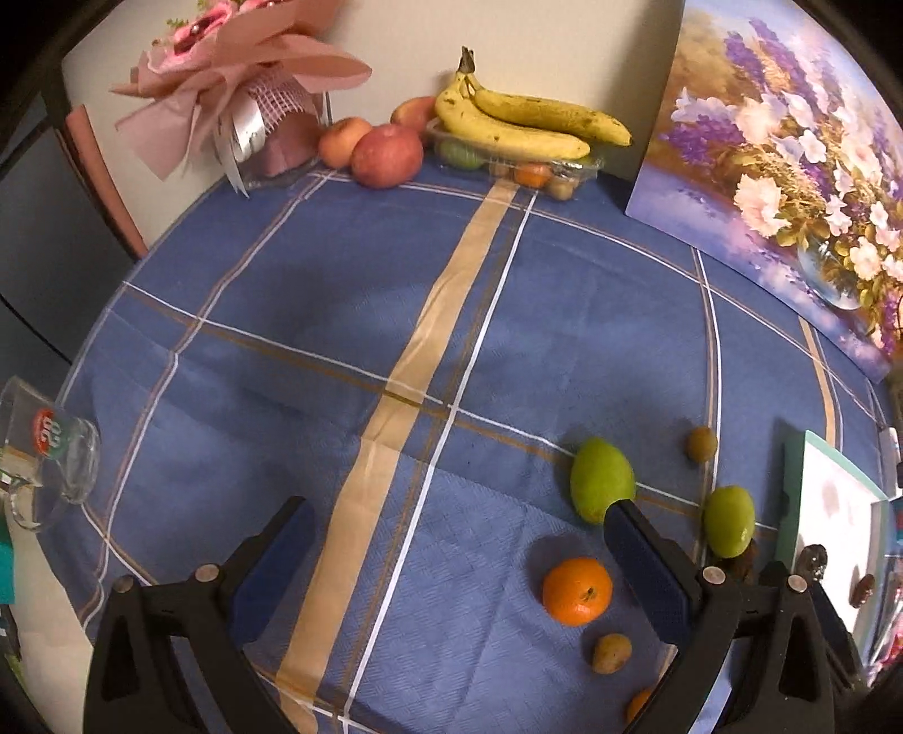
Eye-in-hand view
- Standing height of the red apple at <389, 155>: 0.056 m
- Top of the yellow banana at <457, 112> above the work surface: 0.081 m
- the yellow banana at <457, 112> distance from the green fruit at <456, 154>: 0.050 m
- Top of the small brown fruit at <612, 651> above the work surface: 0.016 m
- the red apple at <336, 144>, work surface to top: 0.057 m
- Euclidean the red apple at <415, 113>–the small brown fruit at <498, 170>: 0.120 m
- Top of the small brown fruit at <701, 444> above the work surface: 0.017 m
